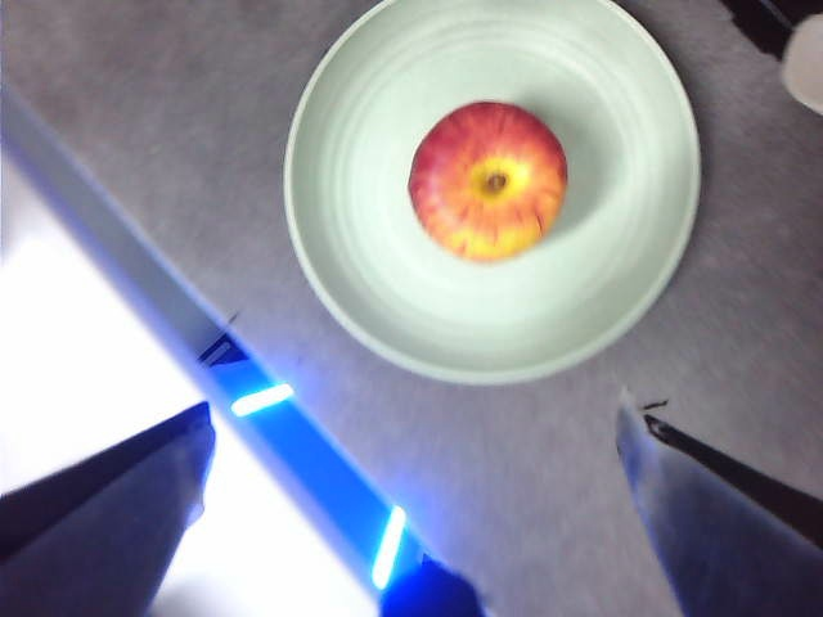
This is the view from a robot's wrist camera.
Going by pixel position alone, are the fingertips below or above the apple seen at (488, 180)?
below
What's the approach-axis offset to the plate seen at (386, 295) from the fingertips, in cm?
around 17.9 cm
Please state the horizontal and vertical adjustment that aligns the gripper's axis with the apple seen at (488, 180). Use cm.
2.8 cm right and 3.4 cm up
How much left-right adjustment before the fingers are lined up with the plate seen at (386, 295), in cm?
1.9 cm left
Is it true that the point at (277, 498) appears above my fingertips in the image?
no
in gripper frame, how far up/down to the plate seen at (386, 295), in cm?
3.5 cm down
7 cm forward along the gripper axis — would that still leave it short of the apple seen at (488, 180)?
yes
